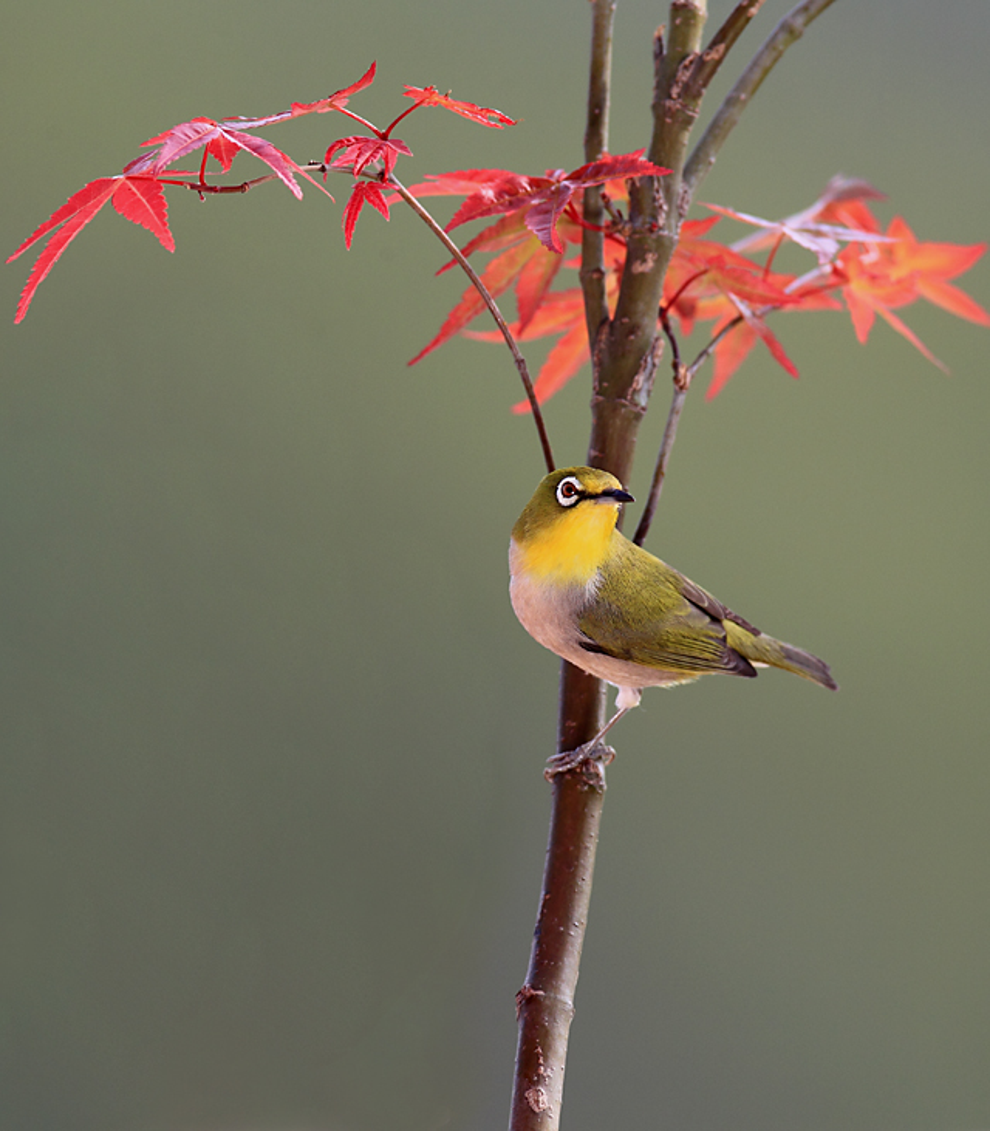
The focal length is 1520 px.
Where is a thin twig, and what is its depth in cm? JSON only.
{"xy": [489, 305], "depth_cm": 43.7}
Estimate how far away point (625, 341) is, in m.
0.469
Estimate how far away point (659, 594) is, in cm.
46.5
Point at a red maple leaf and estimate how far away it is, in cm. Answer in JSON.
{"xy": [217, 149], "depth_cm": 39.0}
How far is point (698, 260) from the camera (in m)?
0.489
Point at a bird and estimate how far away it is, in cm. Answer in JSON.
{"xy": [624, 601], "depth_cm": 45.3}
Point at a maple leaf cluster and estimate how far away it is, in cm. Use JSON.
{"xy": [221, 147], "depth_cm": 38.9}
